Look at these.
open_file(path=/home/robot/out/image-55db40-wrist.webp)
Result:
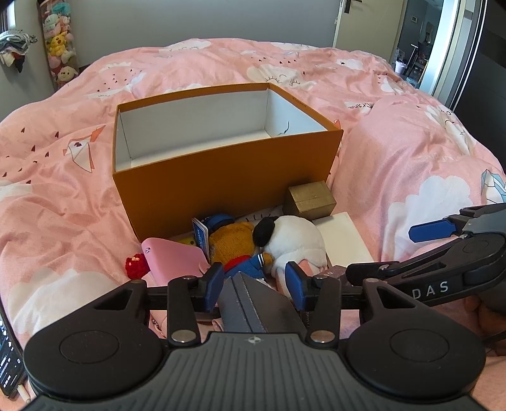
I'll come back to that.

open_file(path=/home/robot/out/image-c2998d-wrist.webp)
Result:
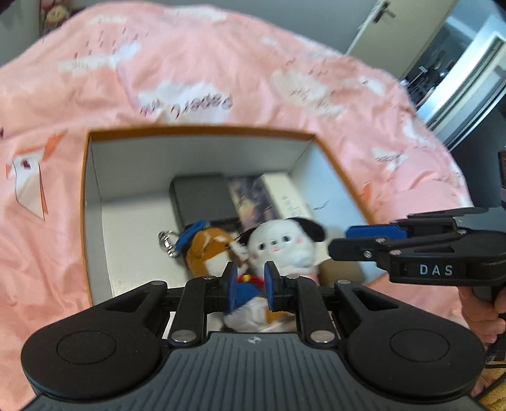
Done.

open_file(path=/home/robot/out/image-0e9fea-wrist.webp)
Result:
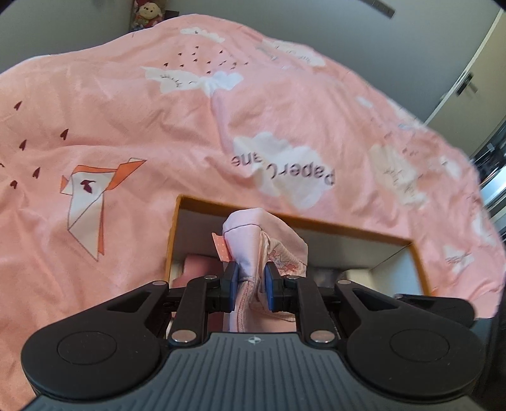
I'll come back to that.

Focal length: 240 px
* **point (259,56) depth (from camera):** 61.9 cm.
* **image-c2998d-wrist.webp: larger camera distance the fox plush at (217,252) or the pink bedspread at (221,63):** The pink bedspread.
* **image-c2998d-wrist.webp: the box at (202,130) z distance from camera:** 24.7 cm.
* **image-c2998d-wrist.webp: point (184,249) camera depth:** 24.2 cm.
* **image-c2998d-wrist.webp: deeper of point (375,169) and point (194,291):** Point (375,169).
